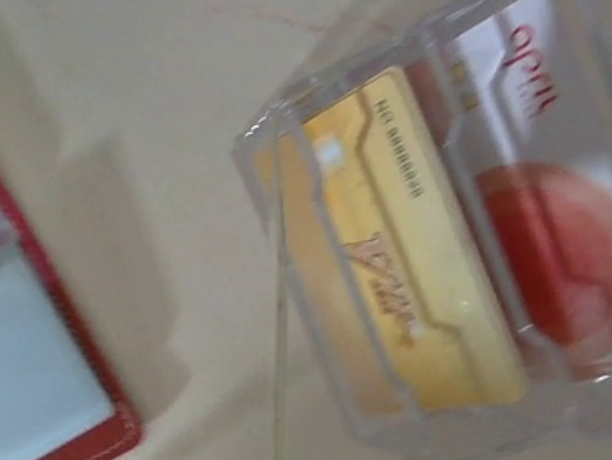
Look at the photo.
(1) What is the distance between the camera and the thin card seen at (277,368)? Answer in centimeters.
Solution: About 20.2 centimeters.
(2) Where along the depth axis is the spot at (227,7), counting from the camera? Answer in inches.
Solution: Estimated at 8.0 inches.
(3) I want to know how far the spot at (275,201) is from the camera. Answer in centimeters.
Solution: Roughly 20.0 centimeters from the viewpoint.
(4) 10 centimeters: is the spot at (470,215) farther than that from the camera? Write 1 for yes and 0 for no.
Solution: 1
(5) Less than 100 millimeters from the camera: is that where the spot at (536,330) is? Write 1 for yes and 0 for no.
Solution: 0
